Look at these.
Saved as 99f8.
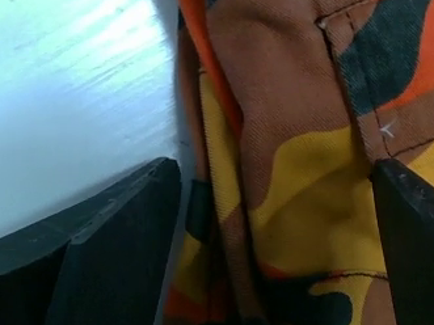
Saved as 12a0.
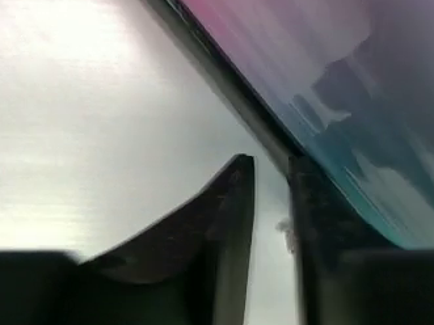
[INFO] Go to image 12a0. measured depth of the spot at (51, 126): 27.2 cm
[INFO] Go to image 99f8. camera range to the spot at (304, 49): 12.4 cm
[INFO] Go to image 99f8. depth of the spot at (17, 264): 7.9 cm
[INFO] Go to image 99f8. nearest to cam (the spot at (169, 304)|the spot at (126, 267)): the spot at (126, 267)
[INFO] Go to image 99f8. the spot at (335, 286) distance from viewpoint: 13.3 cm
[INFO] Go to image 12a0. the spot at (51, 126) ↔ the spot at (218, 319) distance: 20.9 cm
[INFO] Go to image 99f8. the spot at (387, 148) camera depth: 13.3 cm
